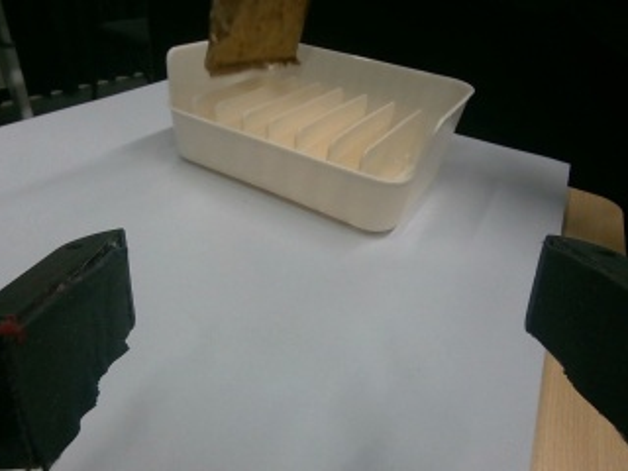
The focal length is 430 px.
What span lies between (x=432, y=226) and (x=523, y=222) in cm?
8.4

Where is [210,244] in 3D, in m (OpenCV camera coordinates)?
(-0.072, 0.006, 0.294)

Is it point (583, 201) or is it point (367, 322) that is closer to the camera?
point (367, 322)

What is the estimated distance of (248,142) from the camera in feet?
1.080

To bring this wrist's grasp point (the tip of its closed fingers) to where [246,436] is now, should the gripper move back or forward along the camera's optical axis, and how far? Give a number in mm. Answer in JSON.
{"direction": "forward", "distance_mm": 73}

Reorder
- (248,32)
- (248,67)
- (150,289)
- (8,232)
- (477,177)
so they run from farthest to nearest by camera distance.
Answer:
1. (477,177)
2. (248,67)
3. (248,32)
4. (8,232)
5. (150,289)

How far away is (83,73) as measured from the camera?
2.210 meters

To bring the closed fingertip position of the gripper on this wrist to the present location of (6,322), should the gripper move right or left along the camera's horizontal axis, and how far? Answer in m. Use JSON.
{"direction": "left", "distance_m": 0.044}

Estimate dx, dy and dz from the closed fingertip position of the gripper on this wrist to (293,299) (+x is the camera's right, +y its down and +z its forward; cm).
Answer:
(-1.6, 3.1, 14.7)

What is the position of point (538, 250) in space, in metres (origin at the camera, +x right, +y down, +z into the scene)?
(0.173, 0.011, 0.339)

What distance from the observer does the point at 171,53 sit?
1.169 feet

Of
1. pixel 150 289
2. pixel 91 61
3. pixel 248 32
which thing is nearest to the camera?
pixel 150 289

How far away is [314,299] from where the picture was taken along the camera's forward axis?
0.862ft

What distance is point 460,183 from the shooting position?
41.8 cm

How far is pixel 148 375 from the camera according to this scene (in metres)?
0.205

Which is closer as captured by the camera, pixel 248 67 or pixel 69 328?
pixel 69 328

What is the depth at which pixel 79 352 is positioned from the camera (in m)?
0.067

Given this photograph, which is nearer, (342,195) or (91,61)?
(342,195)

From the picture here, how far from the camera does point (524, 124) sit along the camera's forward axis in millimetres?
540

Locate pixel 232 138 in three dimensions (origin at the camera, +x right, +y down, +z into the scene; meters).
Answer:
(-0.065, -0.077, 0.335)

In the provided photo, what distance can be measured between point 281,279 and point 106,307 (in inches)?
7.89

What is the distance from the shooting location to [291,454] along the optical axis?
184 mm

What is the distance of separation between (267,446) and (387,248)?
17.1 cm

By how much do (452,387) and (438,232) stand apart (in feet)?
0.481

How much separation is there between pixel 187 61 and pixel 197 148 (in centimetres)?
7.9

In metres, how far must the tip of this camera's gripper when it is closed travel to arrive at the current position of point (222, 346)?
0.133

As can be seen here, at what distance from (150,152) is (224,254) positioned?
171 mm
